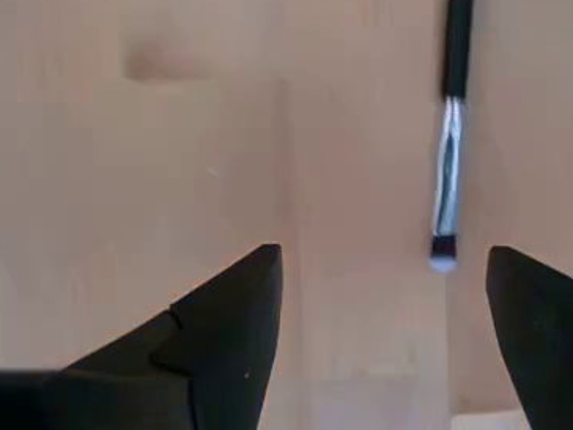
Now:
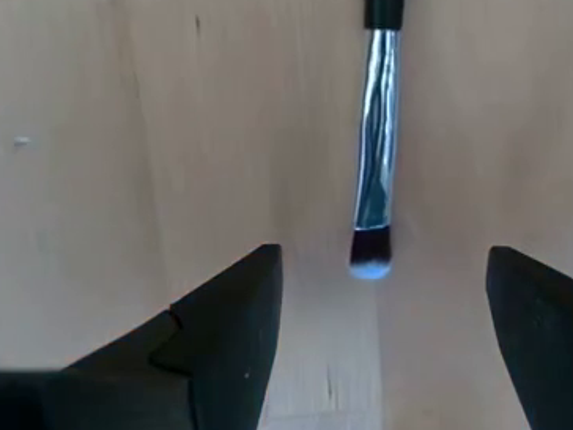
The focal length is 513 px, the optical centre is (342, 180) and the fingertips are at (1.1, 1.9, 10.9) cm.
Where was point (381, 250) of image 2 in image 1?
[450, 250]
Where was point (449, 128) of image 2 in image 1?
[498, 165]
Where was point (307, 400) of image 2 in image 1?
[392, 363]
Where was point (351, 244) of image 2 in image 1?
[431, 245]
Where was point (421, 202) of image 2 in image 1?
[479, 217]
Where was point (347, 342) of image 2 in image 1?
[424, 319]
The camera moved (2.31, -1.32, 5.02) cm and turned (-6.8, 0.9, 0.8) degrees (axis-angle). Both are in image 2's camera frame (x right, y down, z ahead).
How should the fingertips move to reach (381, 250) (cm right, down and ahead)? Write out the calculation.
Match in image 1: (450, 250)
Lens distortion: small
With the camera's turn undone = (450, 250) rotated by (6.8, -0.9, -0.8) degrees = (441, 187)
Disparity in y = 187 − 250 = -63 px
Pixels from centre = 187 − 180 = 7 px
Depth = (focal length × move down − pixels from centre × move ahead) ÷ disparity = (513 × (-1.32) − 7 × 5.02) ÷ (-63) = (-677.16 − 35.14) ÷ (-63) = -712.3 ÷ (-63) = 11.3 cm
Right of the camera = (x − centre x) × depth ÷ focal length = (381 − 342) × 11.3 ÷ 513 = 0.9 cm
Down from the camera = (y − centre y) × depth ÷ focal length = (250 − 180) × 11.3 ÷ 513 = 1.5 cm
Offset = (right, down, depth) − fingertips = (0.9, 1.5, 11.3) − (1.1, 1.9, 10.9) = (-0.2, -0.4, 0.4) cm
Is that point where the fingertips would close? yes
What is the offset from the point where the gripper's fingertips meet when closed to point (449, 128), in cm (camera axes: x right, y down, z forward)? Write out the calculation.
Match in image 1: (498, 165)
Lens distortion: small
With the camera's turn undone = (498, 165) rotated by (6.8, -0.9, -0.8) degrees = (490, 102)
Disparity in x = 490 − 449 = 41 px
Pixels from centre = 490 − 342 = 148 px
Depth = (focal length × move right − pixels from centre × move ahead) ÷ disparity = (513 × 2.31 − 148 × 5.02) ÷ 41 = (1185.03 − 742.96) ÷ 41 = 442.07 ÷ 41 = 10.8 cm
Right of the camera = (x − centre x) × depth ÷ focal length = (449 − 342) × 10.8 ÷ 513 = 2.3 cm
Down from the camera = (y − centre y) × depth ÷ focal length = (128 − 180) × 10.8 ÷ 513 = -1.1 cm
Offset = (right, down, depth) − fingertips = (2.3, -1.1, 10.8) − (1.1, 1.9, 10.9) = (1.2, -3.0, -0.1) cm
Is that point where the fingertips would close? no
